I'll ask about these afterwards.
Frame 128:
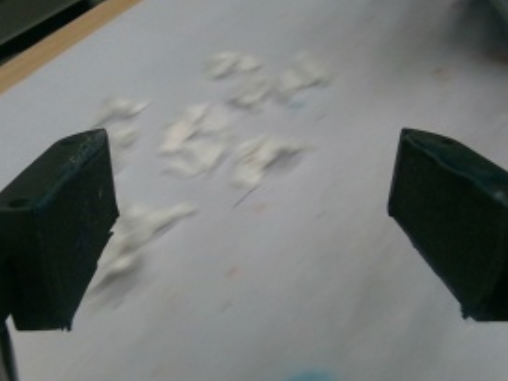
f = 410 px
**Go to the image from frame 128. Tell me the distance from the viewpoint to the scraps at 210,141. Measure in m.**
It's 0.287 m away.

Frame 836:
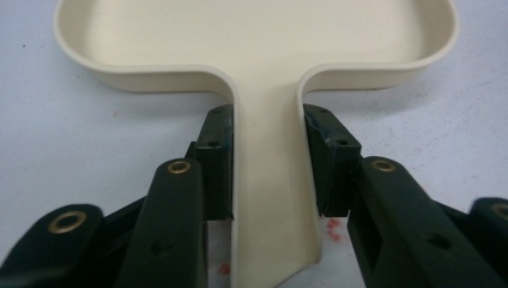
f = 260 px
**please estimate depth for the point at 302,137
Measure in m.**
About 0.095 m.

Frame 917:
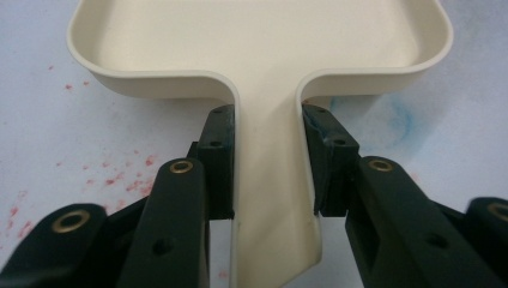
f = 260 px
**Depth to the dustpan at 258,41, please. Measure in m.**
It's roughly 0.124 m from the lens.

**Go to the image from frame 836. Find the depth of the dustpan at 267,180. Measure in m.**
I'd say 0.098 m.

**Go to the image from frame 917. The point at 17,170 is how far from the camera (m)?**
Its depth is about 0.154 m.

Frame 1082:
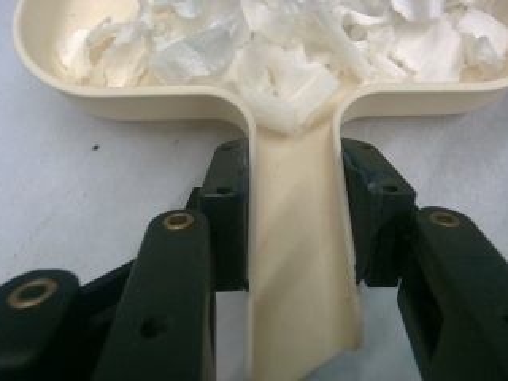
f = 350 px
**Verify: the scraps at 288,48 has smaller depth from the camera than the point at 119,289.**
No

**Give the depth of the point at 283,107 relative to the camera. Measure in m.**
Roughly 0.101 m from the viewpoint.

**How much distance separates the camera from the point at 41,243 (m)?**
Estimated at 0.124 m.

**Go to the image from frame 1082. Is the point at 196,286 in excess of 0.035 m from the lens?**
Yes

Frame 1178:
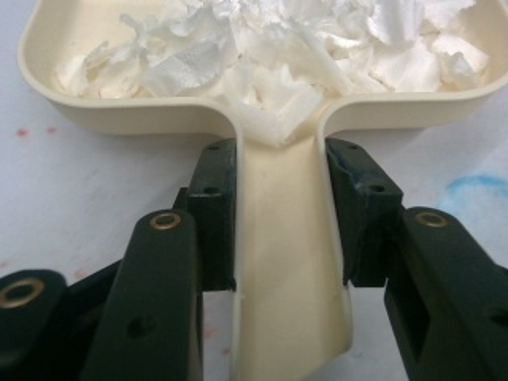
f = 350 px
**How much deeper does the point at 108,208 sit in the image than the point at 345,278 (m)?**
0.054 m.

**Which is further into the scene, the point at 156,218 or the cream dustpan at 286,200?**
the cream dustpan at 286,200

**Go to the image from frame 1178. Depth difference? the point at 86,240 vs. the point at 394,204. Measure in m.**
Just about 0.061 m.

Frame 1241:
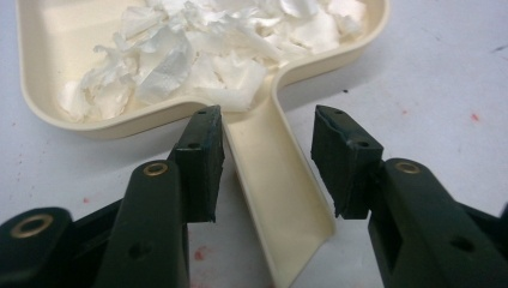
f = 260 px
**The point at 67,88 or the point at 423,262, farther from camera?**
I think the point at 67,88.

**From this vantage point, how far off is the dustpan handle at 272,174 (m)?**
Around 0.117 m.

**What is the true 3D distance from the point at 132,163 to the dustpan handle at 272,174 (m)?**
That's roughly 0.064 m.

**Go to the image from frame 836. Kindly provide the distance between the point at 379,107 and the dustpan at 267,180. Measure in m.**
It's about 0.063 m.

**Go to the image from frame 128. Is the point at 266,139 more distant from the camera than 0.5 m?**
No

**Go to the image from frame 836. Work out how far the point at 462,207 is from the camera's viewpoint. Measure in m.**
About 0.103 m from the camera.

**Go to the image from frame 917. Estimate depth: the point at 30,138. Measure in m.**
The point at 30,138 sits about 0.161 m away.

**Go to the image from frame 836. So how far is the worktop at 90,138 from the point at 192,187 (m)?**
My estimate is 0.070 m.

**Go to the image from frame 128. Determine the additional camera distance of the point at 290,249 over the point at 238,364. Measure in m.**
0.035 m, approximately.

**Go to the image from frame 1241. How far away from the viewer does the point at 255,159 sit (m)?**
0.119 m from the camera.

